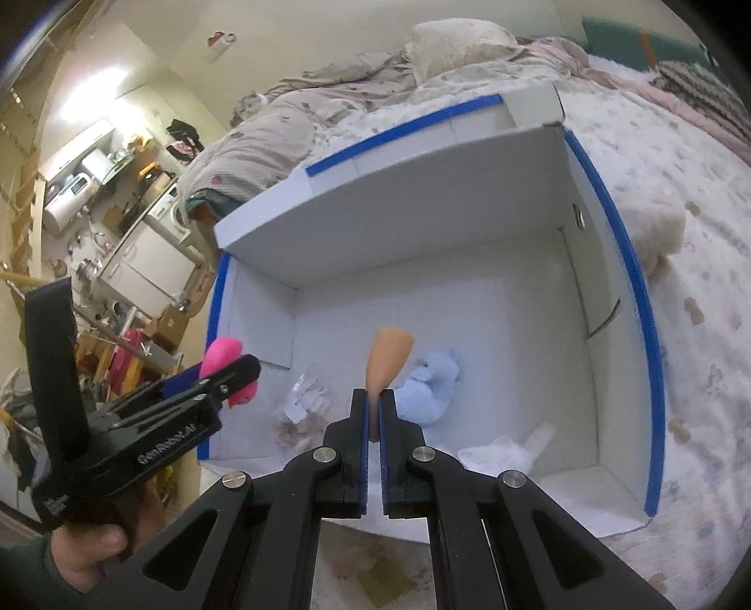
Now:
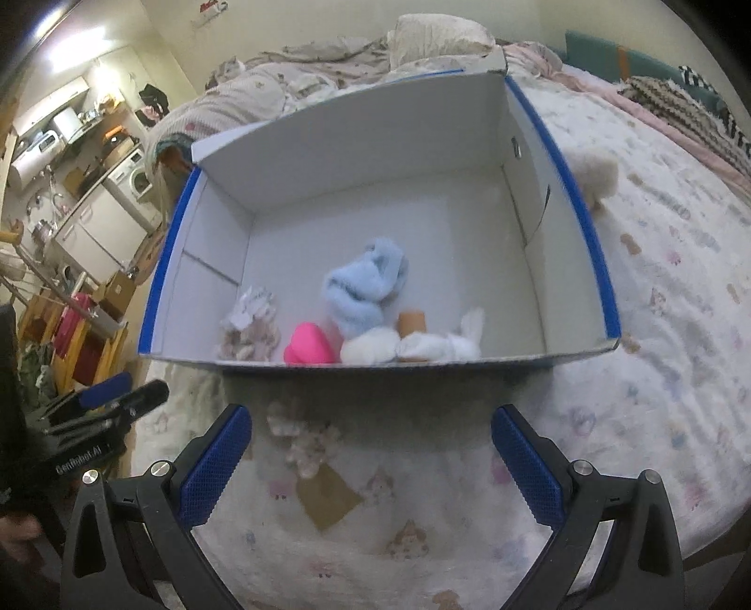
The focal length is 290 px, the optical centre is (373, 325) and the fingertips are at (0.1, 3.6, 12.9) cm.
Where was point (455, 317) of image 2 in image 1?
[514, 422]
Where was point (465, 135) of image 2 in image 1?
[521, 201]
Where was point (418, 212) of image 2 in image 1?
[475, 294]
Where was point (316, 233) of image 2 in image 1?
[365, 318]
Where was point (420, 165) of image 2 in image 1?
[473, 235]
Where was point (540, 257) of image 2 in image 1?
[604, 365]
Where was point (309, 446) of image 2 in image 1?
[369, 547]
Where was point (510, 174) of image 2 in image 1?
[572, 244]
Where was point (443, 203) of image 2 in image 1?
[501, 283]
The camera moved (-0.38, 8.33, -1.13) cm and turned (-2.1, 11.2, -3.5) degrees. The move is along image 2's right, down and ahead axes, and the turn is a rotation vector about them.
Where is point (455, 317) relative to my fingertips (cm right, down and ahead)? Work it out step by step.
Match in image 1: (514, 422)
Lens distortion: too large to triangulate
Estimated depth ≈ 23.8 cm
Right of the camera ≈ 6.9 cm
Down from the camera ≈ -0.6 cm
From the fingertips = (right, down, depth) - fingertips = (6.9, -0.6, 23.8) - (0.1, 3.6, 12.9) = (6.8, -4.2, 10.9) cm
Would the fingertips close on that exact spot? no
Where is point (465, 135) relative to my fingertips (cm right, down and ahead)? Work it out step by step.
Match in image 1: (521, 201)
Lens distortion: too large to triangulate
Estimated depth ≈ 23.0 cm
Right of the camera ≈ 9.1 cm
Down from the camera ≈ -18.7 cm
From the fingertips = (right, down, depth) - fingertips = (9.1, -18.7, 23.0) - (0.1, 3.6, 12.9) = (9.0, -22.3, 10.1) cm
Would the fingertips close on that exact spot? no
